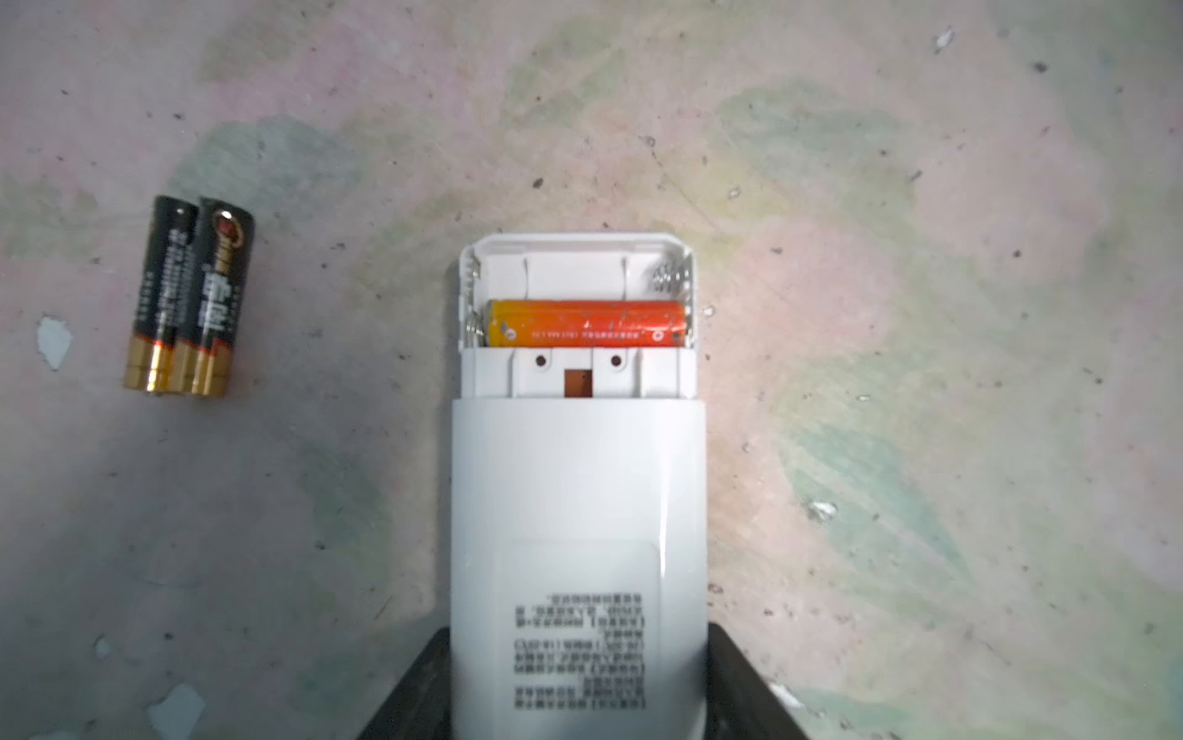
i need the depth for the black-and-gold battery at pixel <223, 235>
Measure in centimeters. 9.8 cm
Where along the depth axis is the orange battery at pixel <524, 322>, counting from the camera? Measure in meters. 0.091 m
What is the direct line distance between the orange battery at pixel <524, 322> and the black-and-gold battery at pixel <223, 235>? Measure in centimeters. 7.5 cm
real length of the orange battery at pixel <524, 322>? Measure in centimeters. 4.4 cm
